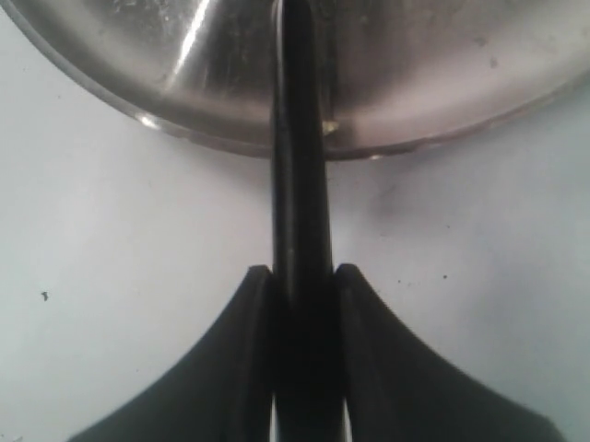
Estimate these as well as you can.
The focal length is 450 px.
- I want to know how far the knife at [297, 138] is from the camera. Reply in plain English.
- The depth at the knife at [297, 138] is 0.116m.
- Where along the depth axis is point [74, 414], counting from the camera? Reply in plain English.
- The depth of point [74, 414] is 0.168m.
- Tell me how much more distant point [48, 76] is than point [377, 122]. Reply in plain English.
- Relative to point [377, 122], point [48, 76] is further back by 0.024m.
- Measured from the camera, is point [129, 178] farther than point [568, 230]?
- Yes.
